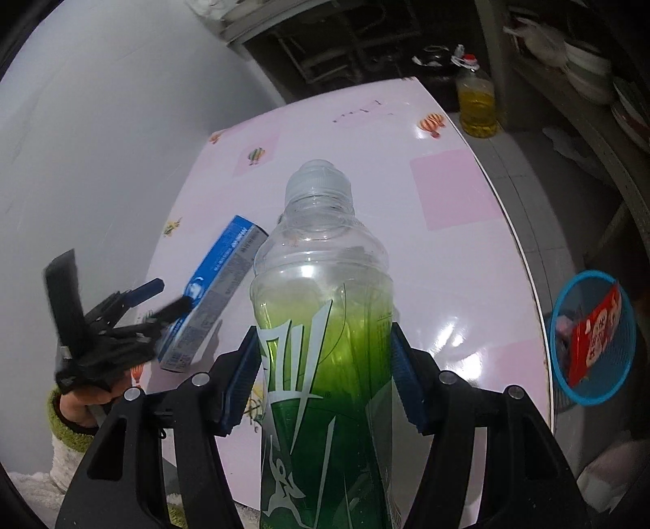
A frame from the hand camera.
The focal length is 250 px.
Query: What's the z-distance of the green-labelled bottle seen at (325, 326) from the camera, in meters?
Result: 0.089 meters.
Query: What's the z-distance of the spot at (375, 448) from the camera, in meters?
Result: 0.078 meters.
Query: What's the z-distance of the spot at (340, 419) from the camera, in meters?
Result: 0.077 meters.
